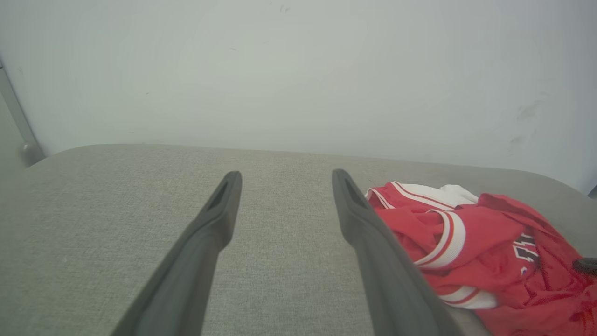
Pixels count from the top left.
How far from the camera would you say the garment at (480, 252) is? About 0.190 m
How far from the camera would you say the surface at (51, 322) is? About 0.155 m
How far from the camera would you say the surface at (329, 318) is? About 0.184 m
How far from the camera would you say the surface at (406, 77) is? About 0.563 m
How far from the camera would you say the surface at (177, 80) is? About 0.532 m
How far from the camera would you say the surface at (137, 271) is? About 0.198 m
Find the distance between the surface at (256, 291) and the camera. About 0.195 m
